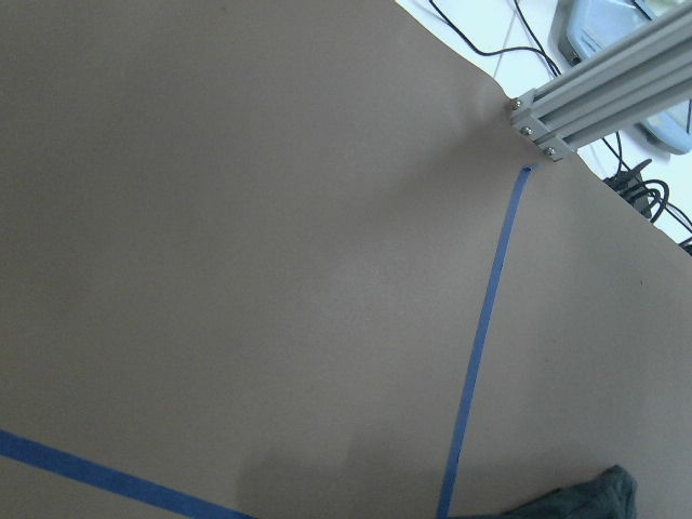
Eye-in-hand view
the depth at point (21, 22), in meters?
0.268 m.
Which of these is closer to the viewer: point (671, 80) or point (613, 195)?
Point (671, 80).
From the camera, how far is point (203, 350), in meters?
0.282 m.
Looking at this photo, is point (91, 249) farther from the camera than point (174, 74)? Return a boolean.
False
What distance is point (167, 431) from the camera at, in meters?
0.265 m.
How much is the distance from point (613, 195) to point (167, 431), in meters?
0.476 m.
What is the distance between point (174, 74) and point (203, 350), measured point to point, in meters?
0.168 m.
